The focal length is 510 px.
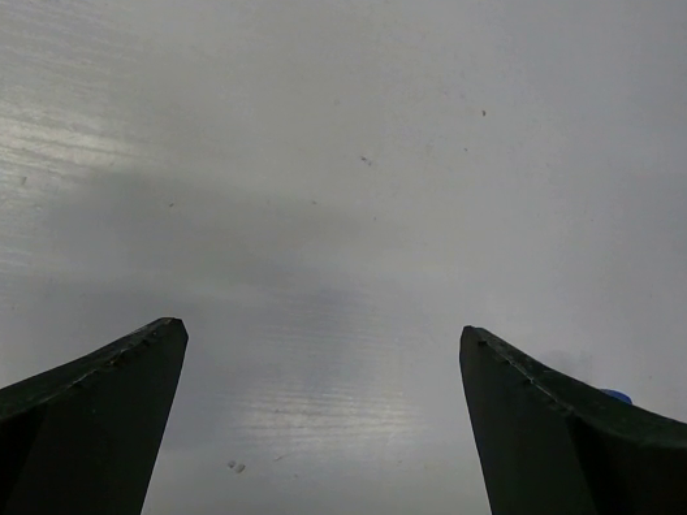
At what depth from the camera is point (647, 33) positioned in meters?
0.327

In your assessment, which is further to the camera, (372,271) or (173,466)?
(372,271)

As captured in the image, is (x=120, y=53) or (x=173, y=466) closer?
(x=120, y=53)

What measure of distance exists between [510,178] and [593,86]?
85 millimetres

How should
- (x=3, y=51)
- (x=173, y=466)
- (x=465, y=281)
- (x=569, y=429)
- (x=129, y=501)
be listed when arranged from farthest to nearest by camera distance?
(x=465, y=281) > (x=173, y=466) > (x=3, y=51) > (x=129, y=501) > (x=569, y=429)

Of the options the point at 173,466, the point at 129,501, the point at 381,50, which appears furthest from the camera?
the point at 381,50

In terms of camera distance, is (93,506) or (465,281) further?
(465,281)

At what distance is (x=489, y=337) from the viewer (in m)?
0.129

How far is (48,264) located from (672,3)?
1.283ft

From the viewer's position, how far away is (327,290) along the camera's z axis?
248 millimetres

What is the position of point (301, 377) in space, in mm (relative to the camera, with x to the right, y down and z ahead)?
(-21, 59, 246)

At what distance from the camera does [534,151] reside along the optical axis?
29.6cm

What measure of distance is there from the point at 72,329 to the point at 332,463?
0.142 meters

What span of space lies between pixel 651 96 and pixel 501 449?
31.8 cm

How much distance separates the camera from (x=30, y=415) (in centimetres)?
7.8

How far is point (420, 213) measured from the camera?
26.6 centimetres

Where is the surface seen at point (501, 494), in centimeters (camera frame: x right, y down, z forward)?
(3.4, 5.1, 10.8)

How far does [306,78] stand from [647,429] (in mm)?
200

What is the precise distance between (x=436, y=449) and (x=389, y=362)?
6.6cm

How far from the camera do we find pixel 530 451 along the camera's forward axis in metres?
0.093

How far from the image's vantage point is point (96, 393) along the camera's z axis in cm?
9.8

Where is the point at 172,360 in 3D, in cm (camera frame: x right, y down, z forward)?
(-4.8, 2.9, 14.1)

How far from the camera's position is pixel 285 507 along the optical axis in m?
0.250
